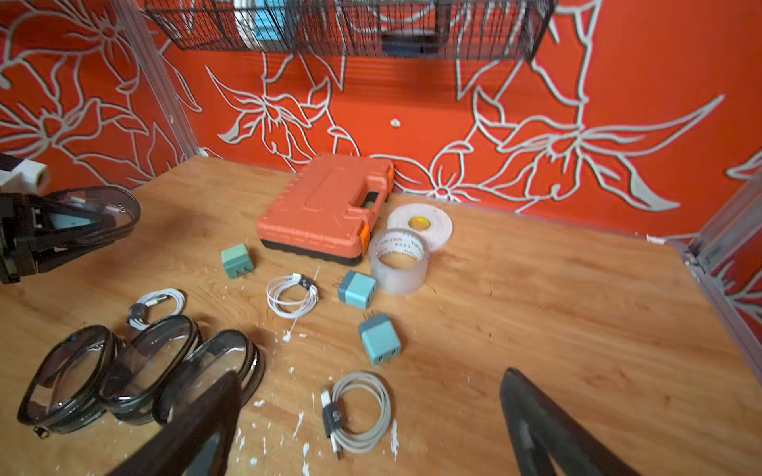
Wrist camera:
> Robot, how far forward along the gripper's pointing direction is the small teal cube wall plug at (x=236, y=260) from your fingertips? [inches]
12.0
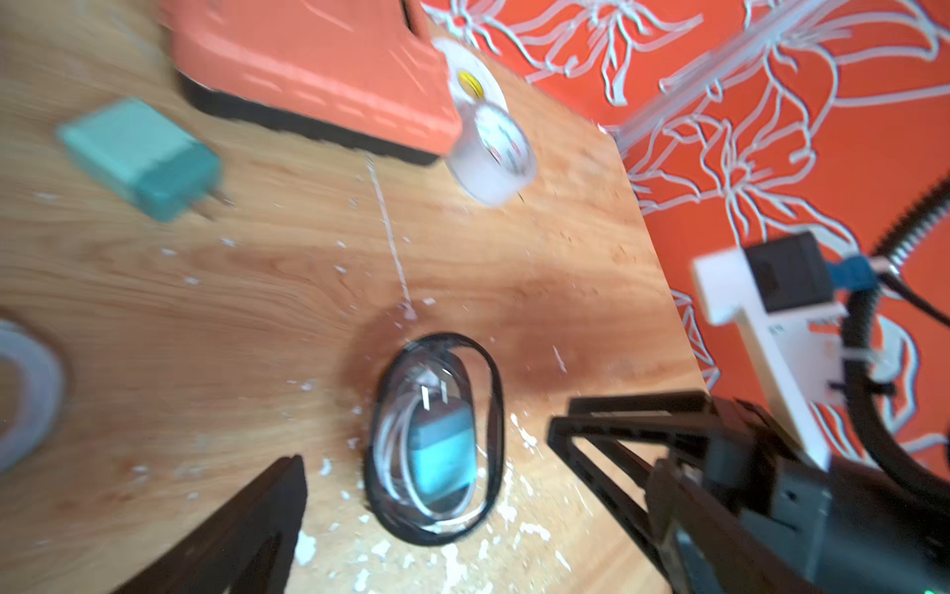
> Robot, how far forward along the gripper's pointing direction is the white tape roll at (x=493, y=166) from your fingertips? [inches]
10.7
